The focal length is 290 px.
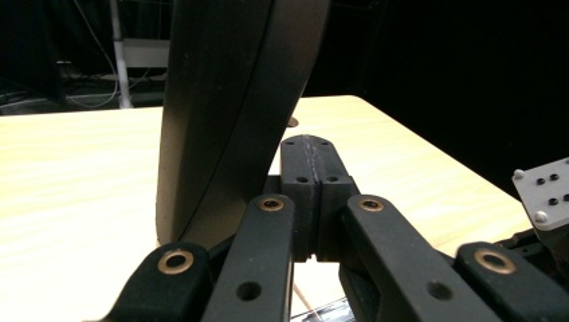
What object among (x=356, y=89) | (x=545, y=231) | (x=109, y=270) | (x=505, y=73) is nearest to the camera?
(x=545, y=231)

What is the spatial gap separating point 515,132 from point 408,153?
57.9 centimetres

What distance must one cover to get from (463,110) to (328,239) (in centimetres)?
108.6

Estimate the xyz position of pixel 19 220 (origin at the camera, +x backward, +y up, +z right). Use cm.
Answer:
(-26.2, -5.5, -24.0)

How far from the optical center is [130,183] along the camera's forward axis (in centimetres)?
32.6

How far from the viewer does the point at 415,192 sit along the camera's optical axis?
42.1 cm

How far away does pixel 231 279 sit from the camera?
52 millimetres

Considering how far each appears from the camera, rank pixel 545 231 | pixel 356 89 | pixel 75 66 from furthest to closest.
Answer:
pixel 75 66 → pixel 356 89 → pixel 545 231

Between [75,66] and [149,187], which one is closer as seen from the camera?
[149,187]

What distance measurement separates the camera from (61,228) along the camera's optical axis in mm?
264

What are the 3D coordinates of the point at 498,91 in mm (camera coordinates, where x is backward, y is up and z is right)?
(-879, 210, 658)

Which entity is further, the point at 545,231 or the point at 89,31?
the point at 89,31

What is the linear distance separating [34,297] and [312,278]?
0.220 metres

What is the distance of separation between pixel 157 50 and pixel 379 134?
136.6 cm

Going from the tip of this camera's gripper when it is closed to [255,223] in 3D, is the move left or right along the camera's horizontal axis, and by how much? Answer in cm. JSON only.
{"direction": "left", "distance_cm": 1.7}

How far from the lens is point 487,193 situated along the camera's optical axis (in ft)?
1.504

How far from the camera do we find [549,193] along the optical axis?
176mm

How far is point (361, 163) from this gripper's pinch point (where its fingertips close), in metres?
0.366

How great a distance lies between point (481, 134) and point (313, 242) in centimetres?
106.5

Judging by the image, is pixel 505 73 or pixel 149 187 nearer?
pixel 149 187

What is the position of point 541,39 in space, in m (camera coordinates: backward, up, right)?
(-0.781, 0.327, 0.699)

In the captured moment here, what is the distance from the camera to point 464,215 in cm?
40.0

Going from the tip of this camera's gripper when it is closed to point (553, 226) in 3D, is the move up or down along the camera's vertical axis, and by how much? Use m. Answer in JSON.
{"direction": "down", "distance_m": 0.030}

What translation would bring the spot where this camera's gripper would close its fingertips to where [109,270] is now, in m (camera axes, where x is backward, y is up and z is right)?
(-0.129, -0.085, -0.156)

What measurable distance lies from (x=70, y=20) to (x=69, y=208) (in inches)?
68.61

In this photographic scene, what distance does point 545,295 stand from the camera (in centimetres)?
4.9

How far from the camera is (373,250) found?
0.199ft
